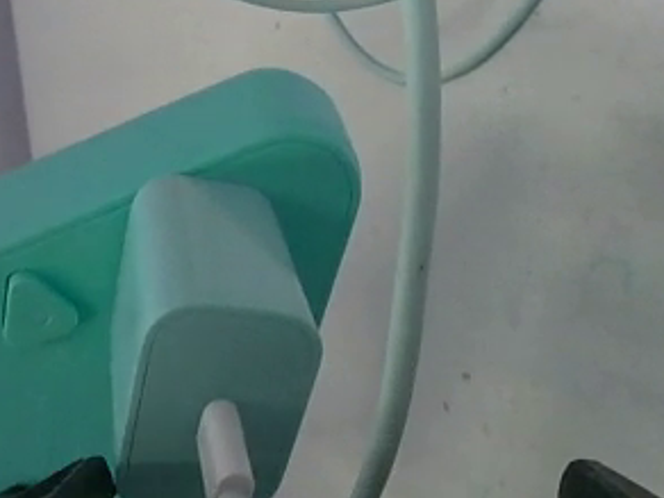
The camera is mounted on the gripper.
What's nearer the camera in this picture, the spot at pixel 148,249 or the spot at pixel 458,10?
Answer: The spot at pixel 148,249.
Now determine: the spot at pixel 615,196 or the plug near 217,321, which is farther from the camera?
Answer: The spot at pixel 615,196.
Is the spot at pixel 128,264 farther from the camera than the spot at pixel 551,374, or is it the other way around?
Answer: The spot at pixel 551,374.
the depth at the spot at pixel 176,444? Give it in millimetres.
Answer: Roughly 136 mm.
